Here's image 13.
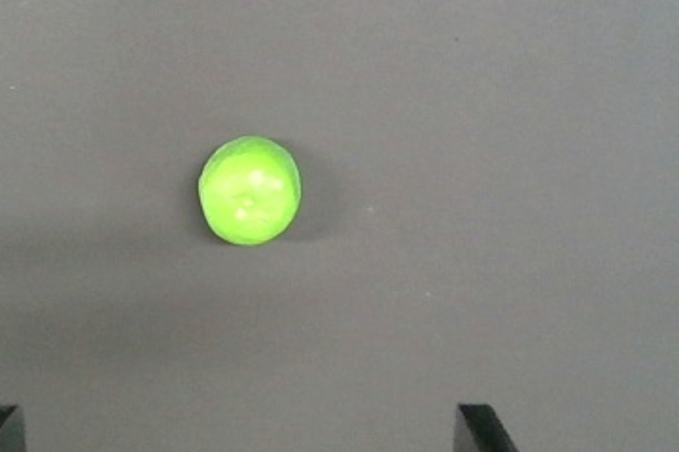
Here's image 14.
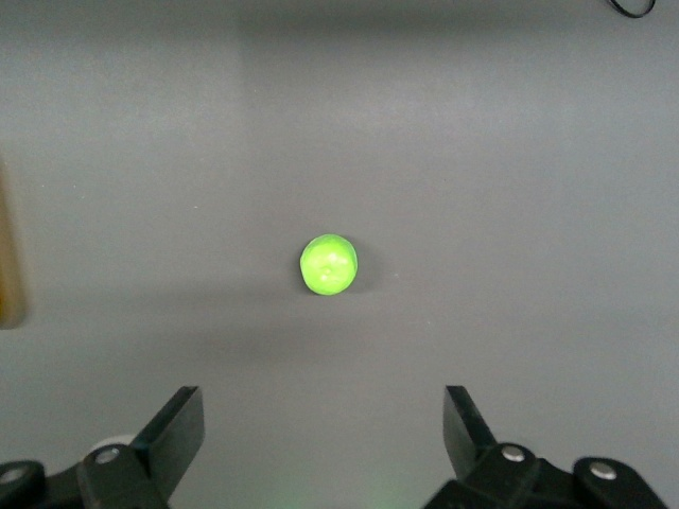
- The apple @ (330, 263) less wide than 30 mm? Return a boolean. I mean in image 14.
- False
